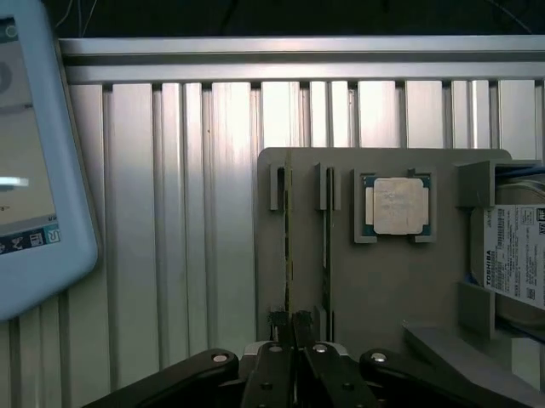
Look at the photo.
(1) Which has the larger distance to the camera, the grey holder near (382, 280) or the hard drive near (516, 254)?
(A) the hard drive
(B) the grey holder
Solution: B
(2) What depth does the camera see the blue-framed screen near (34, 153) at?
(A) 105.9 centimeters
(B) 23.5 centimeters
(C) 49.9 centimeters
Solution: B
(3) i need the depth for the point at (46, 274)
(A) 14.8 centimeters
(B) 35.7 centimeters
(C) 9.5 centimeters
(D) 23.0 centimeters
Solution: D
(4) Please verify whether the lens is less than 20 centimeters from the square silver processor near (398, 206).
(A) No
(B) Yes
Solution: A
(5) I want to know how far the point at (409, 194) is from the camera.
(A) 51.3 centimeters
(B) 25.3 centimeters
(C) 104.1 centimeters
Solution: B
